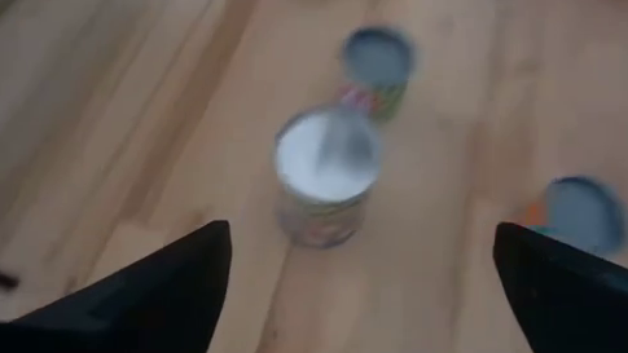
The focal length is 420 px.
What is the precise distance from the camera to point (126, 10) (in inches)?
16.84

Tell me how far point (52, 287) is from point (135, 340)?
30.5cm

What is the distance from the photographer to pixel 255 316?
311 millimetres

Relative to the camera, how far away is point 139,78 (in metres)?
0.394

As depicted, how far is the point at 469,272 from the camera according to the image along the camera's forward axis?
32.9 cm

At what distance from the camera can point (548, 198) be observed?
296mm

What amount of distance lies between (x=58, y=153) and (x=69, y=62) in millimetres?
97

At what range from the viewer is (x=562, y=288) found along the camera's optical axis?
0.080 metres

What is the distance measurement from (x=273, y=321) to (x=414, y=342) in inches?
4.13

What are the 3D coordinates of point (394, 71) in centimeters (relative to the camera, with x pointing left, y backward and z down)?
(-6.7, -34.5, -8.7)

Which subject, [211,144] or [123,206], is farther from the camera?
[211,144]

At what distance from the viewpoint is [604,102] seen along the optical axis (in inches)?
15.91

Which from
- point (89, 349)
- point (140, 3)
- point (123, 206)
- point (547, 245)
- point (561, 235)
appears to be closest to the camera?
point (89, 349)

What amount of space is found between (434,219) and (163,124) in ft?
0.813

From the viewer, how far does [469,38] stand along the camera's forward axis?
433mm

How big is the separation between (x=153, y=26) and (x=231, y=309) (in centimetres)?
28.8

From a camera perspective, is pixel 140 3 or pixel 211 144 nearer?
pixel 211 144

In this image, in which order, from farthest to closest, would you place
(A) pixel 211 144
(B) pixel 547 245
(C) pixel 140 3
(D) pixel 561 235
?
1. (C) pixel 140 3
2. (A) pixel 211 144
3. (D) pixel 561 235
4. (B) pixel 547 245

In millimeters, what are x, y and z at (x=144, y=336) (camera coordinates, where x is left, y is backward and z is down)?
(26, -66, 25)

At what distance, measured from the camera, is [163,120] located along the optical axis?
1.232 ft

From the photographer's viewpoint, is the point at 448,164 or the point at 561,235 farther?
the point at 448,164

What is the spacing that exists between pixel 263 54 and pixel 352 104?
106mm

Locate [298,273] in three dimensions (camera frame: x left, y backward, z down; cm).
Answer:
(1.2, -32.4, 7.5)
